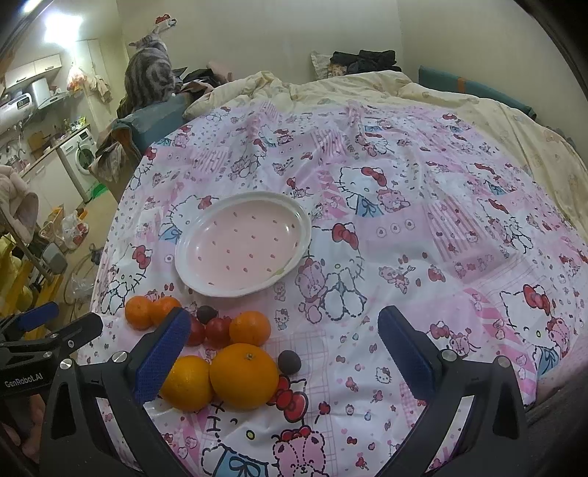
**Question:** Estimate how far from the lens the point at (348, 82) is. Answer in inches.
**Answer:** Close to 39.9in.

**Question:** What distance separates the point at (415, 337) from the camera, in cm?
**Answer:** I'd estimate 7.5cm.

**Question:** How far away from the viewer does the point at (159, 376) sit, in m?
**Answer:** 0.070m or so.

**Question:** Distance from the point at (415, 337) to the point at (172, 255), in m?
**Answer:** Roughly 0.335m in a straight line.

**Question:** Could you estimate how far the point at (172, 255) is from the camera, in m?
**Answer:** That's 0.322m.

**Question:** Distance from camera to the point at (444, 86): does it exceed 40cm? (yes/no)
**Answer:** Yes.

